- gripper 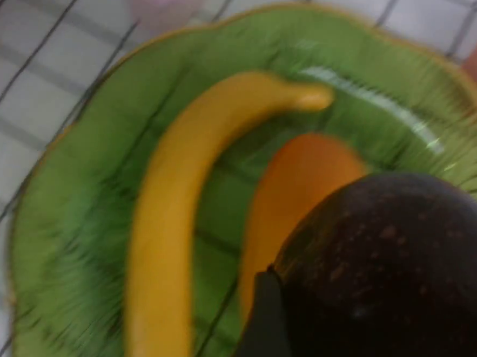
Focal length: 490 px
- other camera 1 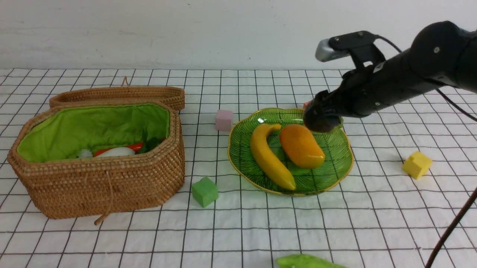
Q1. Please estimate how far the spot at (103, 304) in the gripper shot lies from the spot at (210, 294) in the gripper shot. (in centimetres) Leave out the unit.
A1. 5.9

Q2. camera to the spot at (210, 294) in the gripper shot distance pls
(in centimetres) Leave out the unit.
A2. 27.3

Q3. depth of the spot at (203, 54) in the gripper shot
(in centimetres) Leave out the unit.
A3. 30.5

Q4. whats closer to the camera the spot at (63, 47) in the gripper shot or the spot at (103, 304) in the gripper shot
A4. spot at (103, 304) in the gripper shot

